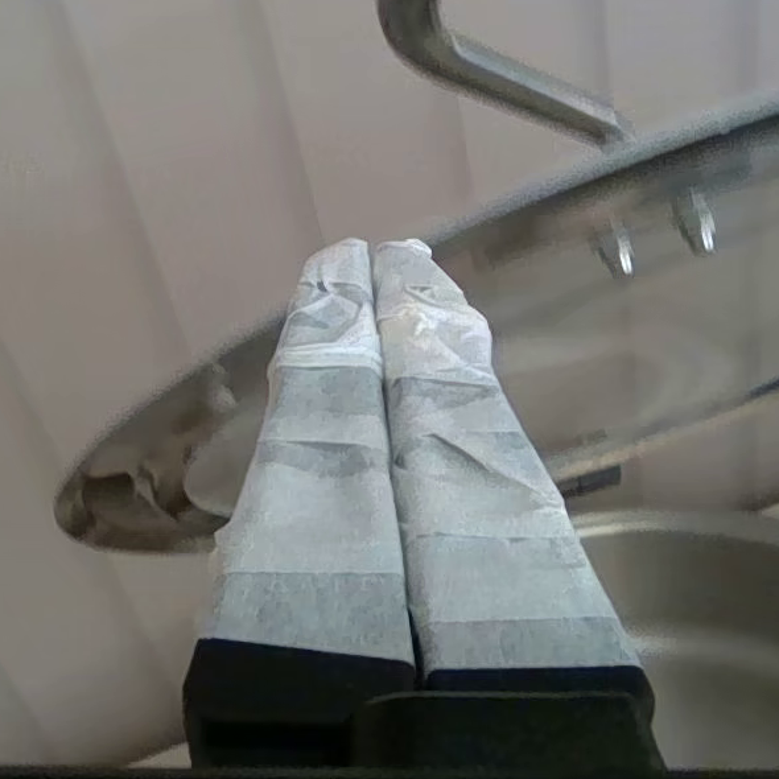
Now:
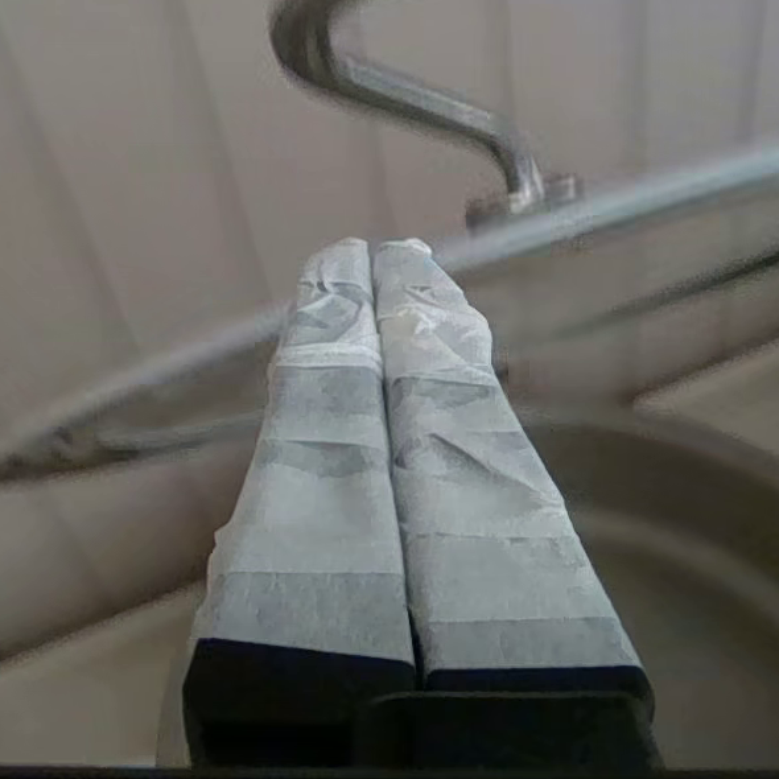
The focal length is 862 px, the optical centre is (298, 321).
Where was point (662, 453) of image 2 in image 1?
out of view
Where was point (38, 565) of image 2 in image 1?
[113, 679]
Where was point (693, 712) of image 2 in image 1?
out of view
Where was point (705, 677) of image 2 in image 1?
out of view
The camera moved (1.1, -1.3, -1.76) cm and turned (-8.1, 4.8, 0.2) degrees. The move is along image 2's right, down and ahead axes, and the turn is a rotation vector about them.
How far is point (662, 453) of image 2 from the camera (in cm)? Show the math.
Match in image 1: out of view, so can't triangulate
Depth by eye ~ 44.0 cm
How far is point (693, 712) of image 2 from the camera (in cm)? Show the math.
Match in image 1: out of view, so can't triangulate
Depth by eye ~ 41.2 cm
